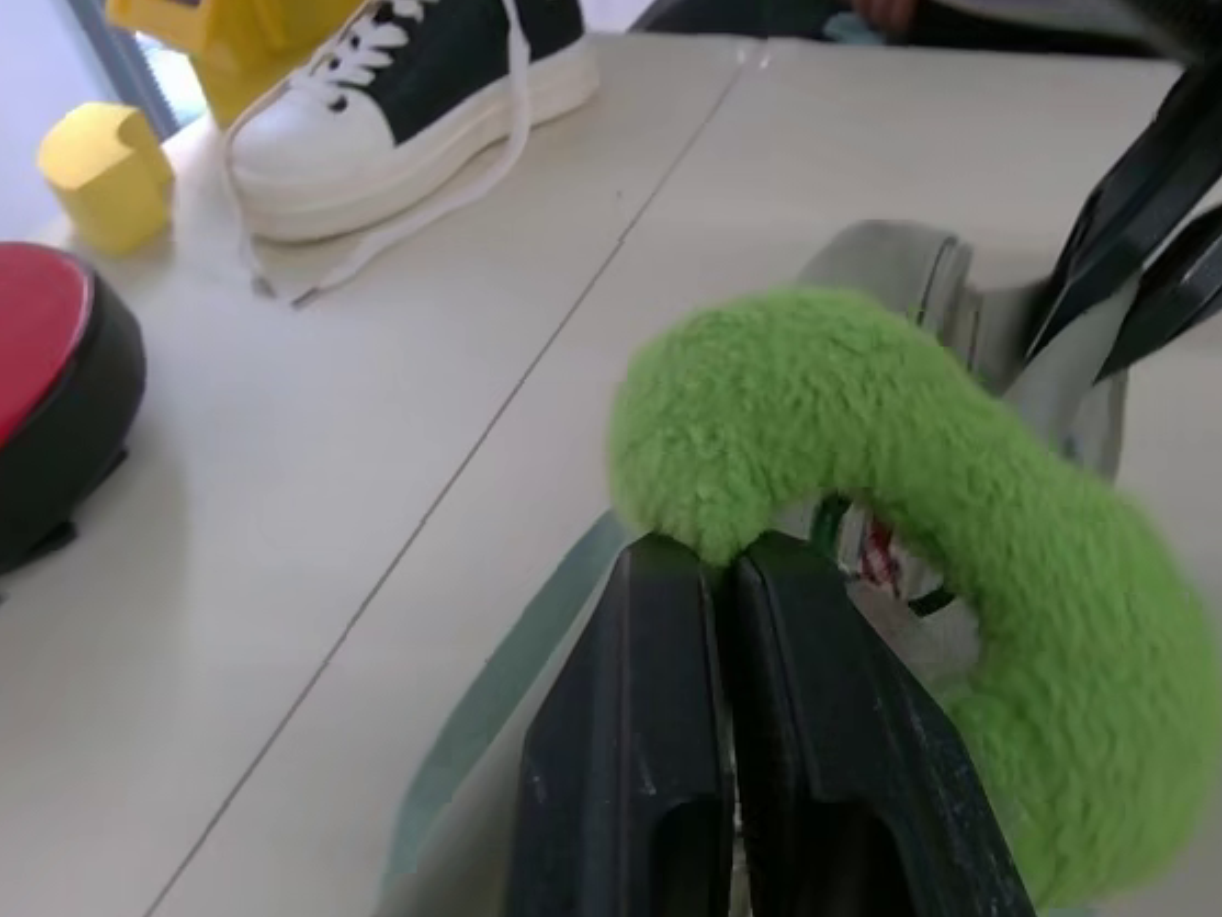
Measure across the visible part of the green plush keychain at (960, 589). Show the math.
Real size: about 7.4 cm
Edge pixels: (677, 325), (1199, 811)
Apparent size = sqrt((1199 - 677)^2 + (811 - 325)^2) = 713 px
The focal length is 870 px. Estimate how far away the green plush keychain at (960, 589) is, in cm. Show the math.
Distance = focal length * real size / apparent size = 870 * 7.4 / 713 = 9.0 cm
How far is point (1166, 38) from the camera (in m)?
0.181
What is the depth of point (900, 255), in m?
0.183
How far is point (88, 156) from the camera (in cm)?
49.7
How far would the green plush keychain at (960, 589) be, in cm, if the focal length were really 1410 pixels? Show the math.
Distance = focal length * real size / apparent size = 1410 * 7.4 / 713 = 14.6 cm
